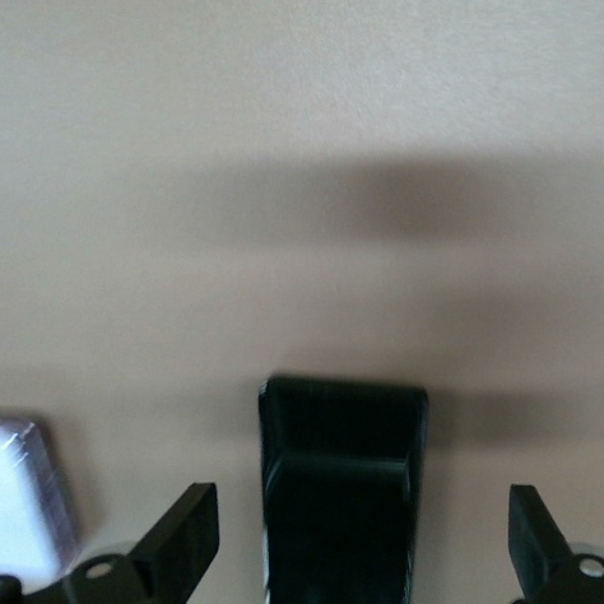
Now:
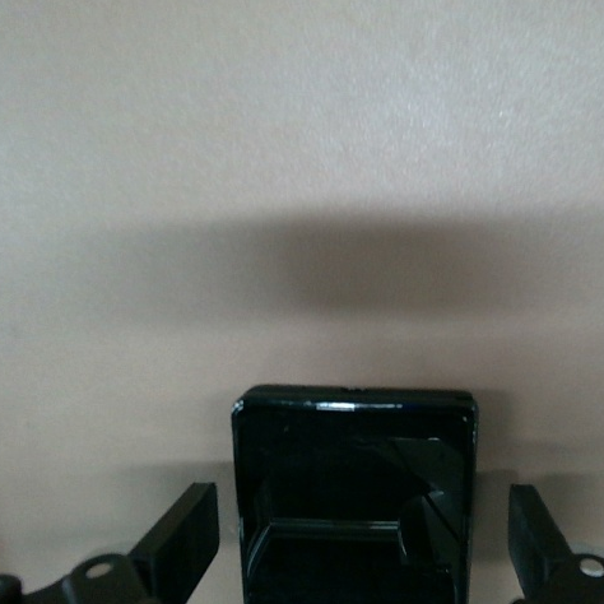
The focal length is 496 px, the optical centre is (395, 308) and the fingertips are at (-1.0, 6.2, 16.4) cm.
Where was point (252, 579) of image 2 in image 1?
[269, 497]
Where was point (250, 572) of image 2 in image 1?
[267, 491]
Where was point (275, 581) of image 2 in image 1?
[284, 504]
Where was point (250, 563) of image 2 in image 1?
[268, 483]
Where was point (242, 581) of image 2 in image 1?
[262, 496]
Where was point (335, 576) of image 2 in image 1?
[324, 499]
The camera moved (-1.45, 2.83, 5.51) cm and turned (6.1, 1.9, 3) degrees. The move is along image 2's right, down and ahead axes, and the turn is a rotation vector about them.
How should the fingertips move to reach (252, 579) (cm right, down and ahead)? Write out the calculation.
Match in image 1: (269, 497)
Lens distortion: small
Without the rotation = (269, 497) rotated by (-6.1, -1.9, -3) degrees = (257, 570)
Disparity in y = 570 − 579 = -9 px, too small to triangulate
Estimated depth ≈ 14.6 cm
Right of the camera = (x − centre x) × depth ÷ focal length = (252 − 395) × 14.6 ÷ 496 = -4.2 cm
Down from the camera = (y − centre y) × depth ÷ focal length = (579 − 308) × 14.6 ÷ 496 = 8.0 cm
Offset = (right, down, depth) − fingertips = (-4.2, 8.0, 14.6) − (-1.0, 6.2, 16.4) = (-3.2, 1.8, -1.8) cm
Would closing now pinch that exact spot? maybe
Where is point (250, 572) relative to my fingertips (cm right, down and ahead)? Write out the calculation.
Match in image 1: (267, 491)
Lens distortion: small
Without the rotation = (267, 491) rotated by (-6.1, -1.9, -3) degrees = (254, 563)
Disparity in y = 563 − 572 = -9 px, too small to triangulate
Estimated depth ≈ 14.6 cm
Right of the camera = (x − centre x) × depth ÷ focal length = (250 − 395) × 14.6 ÷ 496 = -4.3 cm
Down from the camera = (y − centre y) × depth ÷ focal length = (572 − 308) × 14.6 ÷ 496 = 7.8 cm
Offset = (right, down, depth) − fingertips = (-4.3, 7.8, 14.6) − (-1.0, 6.2, 16.4) = (-3.3, 1.6, -1.8) cm
Would closing now pinch that exact spot? maybe
